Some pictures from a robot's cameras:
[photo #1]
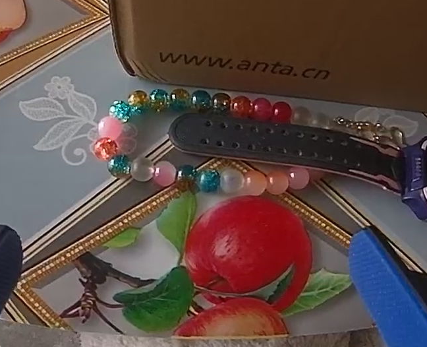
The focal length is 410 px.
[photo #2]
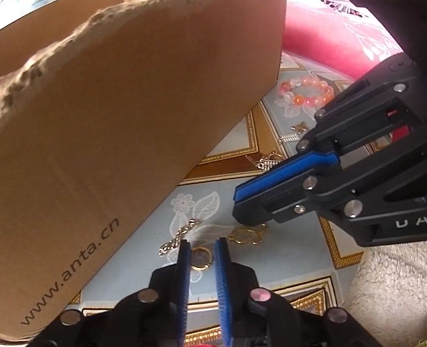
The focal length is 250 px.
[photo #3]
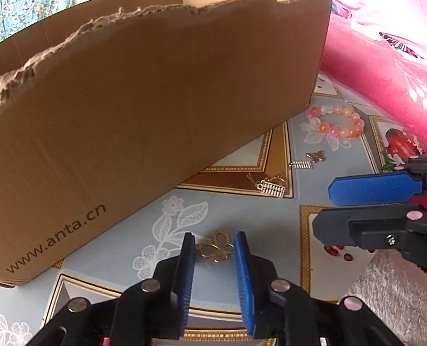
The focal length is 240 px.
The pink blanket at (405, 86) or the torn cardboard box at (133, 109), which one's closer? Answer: torn cardboard box
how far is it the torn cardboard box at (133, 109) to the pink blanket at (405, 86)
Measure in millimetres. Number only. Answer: 338
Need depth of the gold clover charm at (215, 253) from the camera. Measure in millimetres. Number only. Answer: 125
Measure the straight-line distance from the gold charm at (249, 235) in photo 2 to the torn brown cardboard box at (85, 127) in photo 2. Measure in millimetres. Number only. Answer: 99
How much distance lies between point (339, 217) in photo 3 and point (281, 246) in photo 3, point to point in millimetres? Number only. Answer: 43
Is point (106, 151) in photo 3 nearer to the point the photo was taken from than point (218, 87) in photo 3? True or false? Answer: true
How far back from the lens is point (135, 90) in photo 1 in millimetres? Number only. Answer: 176
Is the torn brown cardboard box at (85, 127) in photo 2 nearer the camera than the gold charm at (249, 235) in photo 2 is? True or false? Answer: true
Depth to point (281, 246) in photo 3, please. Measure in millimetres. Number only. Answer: 126
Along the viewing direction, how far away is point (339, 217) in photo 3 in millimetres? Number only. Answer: 93
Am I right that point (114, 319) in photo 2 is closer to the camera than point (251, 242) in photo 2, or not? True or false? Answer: true
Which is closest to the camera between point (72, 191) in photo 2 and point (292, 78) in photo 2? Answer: point (72, 191) in photo 2
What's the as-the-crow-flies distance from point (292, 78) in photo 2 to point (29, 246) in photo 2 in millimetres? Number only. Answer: 254
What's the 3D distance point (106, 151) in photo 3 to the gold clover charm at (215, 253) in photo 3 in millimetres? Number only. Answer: 77
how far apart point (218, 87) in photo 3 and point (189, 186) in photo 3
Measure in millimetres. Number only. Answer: 67
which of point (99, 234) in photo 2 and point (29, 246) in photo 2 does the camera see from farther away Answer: point (99, 234) in photo 2
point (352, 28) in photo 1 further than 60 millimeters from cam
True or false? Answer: true
